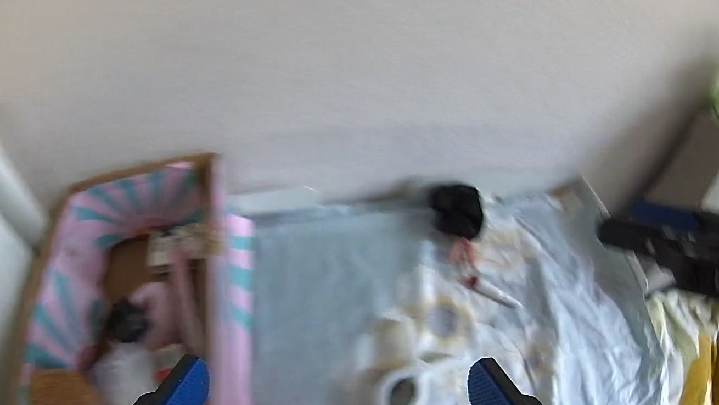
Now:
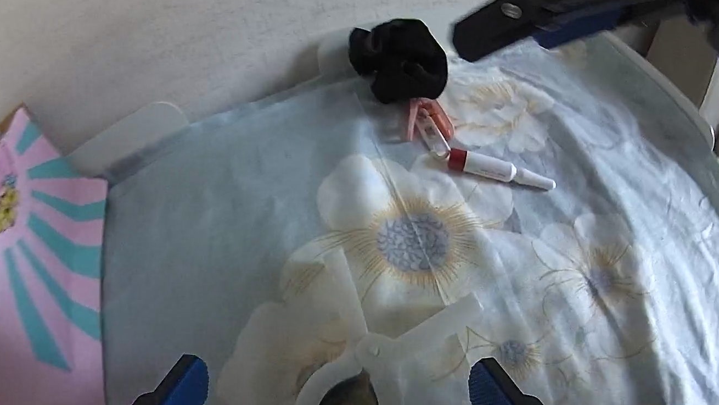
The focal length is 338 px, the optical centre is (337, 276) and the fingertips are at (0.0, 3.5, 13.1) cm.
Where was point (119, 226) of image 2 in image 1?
[264, 260]
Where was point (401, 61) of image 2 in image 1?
[459, 215]
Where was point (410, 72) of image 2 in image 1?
[462, 223]
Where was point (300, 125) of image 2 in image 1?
[392, 234]
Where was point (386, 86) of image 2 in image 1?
[446, 225]
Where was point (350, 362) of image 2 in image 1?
[406, 371]
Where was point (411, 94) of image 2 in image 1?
[458, 234]
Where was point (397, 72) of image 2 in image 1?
[455, 221]
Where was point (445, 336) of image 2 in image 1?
[447, 368]
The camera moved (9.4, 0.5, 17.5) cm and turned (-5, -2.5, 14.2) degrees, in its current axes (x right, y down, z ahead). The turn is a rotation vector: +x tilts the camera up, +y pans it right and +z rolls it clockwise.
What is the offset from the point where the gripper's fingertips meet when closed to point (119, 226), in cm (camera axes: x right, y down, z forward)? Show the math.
Same point in image 1: (264, 260)
Lens distortion: too large to triangulate
Depth ≈ 20.3 cm
Right of the camera ≈ -15.5 cm
Down from the camera ≈ -3.6 cm
From the fingertips = (right, down, depth) - fingertips = (-15.5, -3.6, 20.3) - (0.0, 3.5, 13.1) = (-15.5, -7.1, 7.2) cm
Between the fingers? no
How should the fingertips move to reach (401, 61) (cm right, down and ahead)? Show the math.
Same point in image 1: (459, 215)
Lens distortion: too large to triangulate
Depth ≈ 19.0 cm
Right of the camera ≈ 4.3 cm
Down from the camera ≈ -14.4 cm
From the fingertips = (right, down, depth) - fingertips = (4.3, -14.4, 19.0) - (0.0, 3.5, 13.1) = (4.3, -17.9, 5.9) cm
Between the fingers? no
